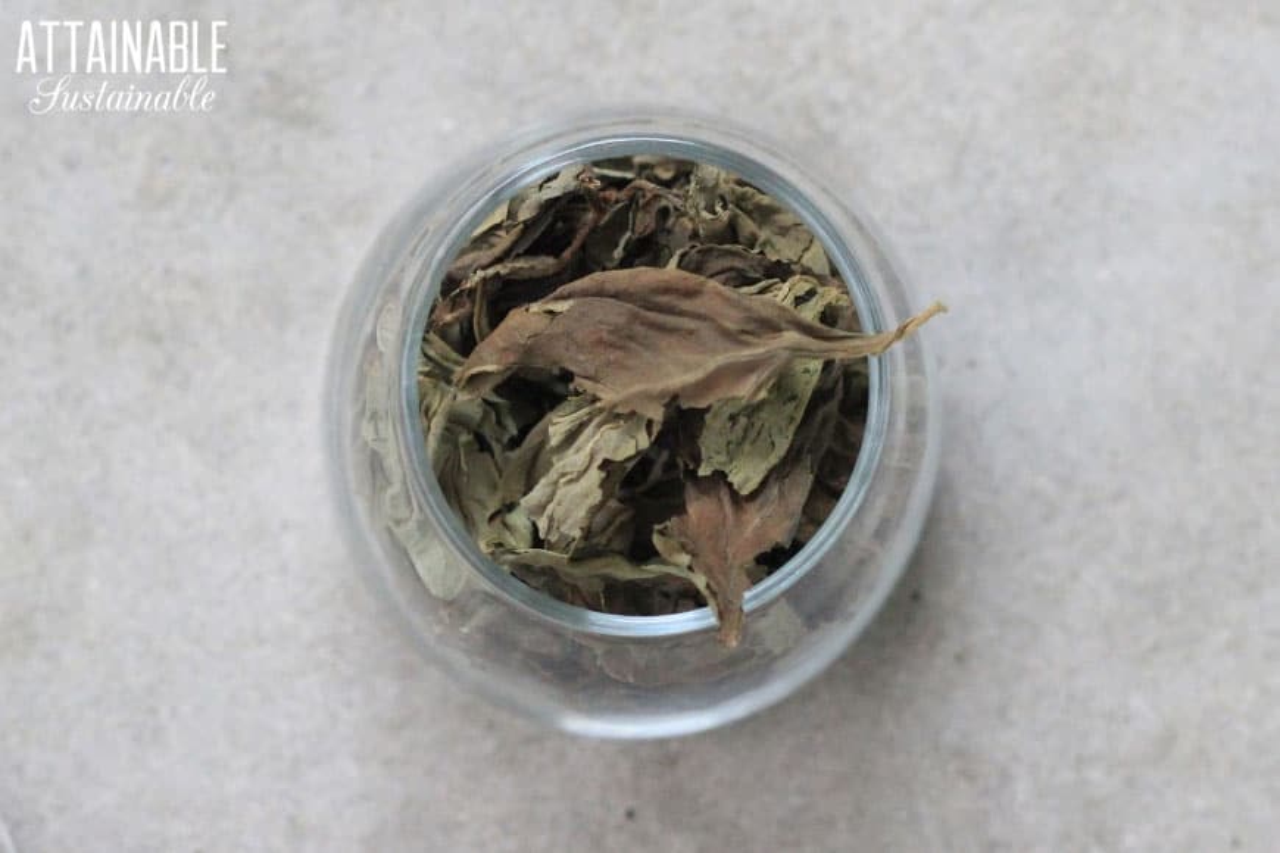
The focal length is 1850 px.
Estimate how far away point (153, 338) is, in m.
0.38
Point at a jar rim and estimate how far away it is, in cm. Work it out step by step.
Location: (586, 152)
Edges: (617, 637), (648, 116)
Apparent size = √((648 - 617)² + (637 - 116)²) = 522 px
True size ≈ 8.4 cm
Distance from the camera = focal length · true size / apparent size = 1850 · 8.4 / 522 = 29.8 cm
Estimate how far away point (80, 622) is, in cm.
38.2
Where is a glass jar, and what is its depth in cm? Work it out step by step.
Location: (545, 627)
Edges: (346, 300), (862, 627)
Apparent size = √((862 - 346)² + (627 - 300)²) = 611 px
True size ≈ 10.7 cm
Distance from the camera = focal length · true size / apparent size = 1850 · 10.7 / 611 = 32.4 cm
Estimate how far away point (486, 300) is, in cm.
30.0
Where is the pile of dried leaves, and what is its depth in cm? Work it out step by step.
Location: (643, 387)
Edges: (630, 158), (656, 612)
Apparent size = √((656 - 630)² + (612 - 158)²) = 455 px
True size ≈ 7.2 cm
Distance from the camera = focal length · true size / apparent size = 1850 · 7.2 / 455 = 29.3 cm
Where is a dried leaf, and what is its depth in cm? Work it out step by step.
Location: (661, 338)
Edges: (475, 347), (939, 308)
Apparent size = √((939 - 475)² + (347 - 308)²) = 466 px
True size ≈ 7.1 cm
Distance from the camera = focal length · true size / apparent size = 1850 · 7.1 / 466 = 28.2 cm
